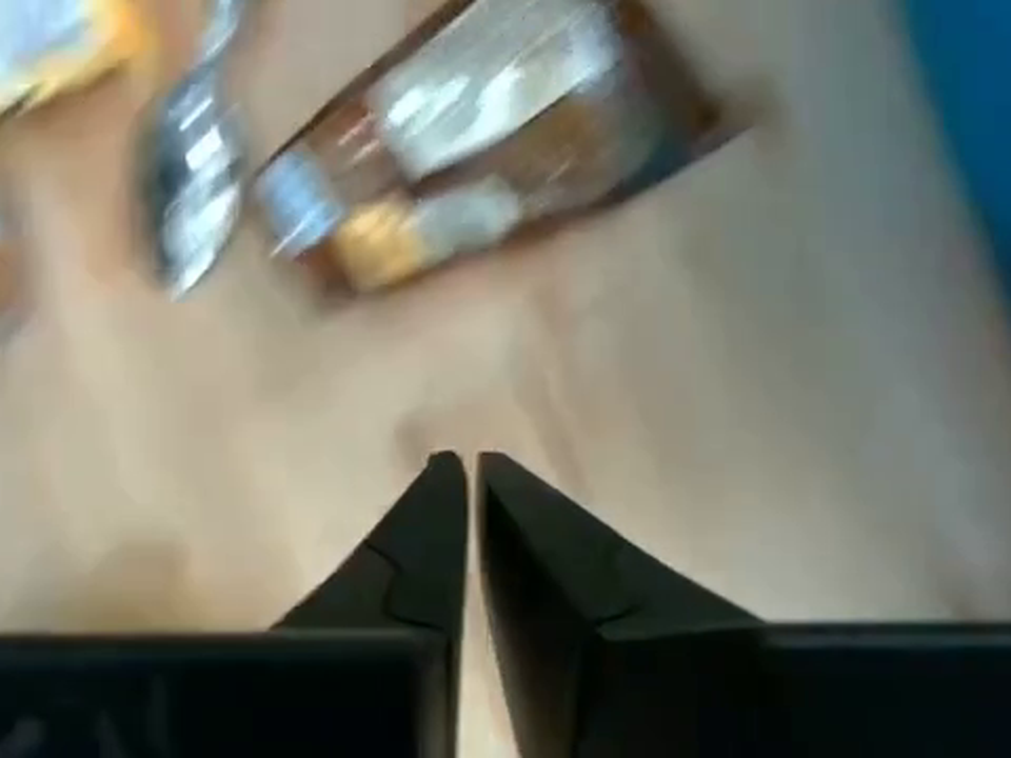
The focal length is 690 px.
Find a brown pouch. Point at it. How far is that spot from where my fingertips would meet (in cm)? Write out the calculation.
Where the fingertips would meet: pixel (484, 492), depth ≈ 10.9 cm
Brown pouch: pixel (536, 108), depth ≈ 18.3 cm
Ahead = object depth − fingertip depth = 18.3 − 10.9 = 7.4 cm
Right of the fingertips ≈ 2.1 cm
Down from the fingertips ≈ -8.9 cm
Straight-line distance = √(ahead² + right² + down²) = √(7.4² + 2.1² + (-8.9)²) = 11.8 cm
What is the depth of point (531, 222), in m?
0.179
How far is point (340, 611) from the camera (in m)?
0.062
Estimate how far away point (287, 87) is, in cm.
21.3
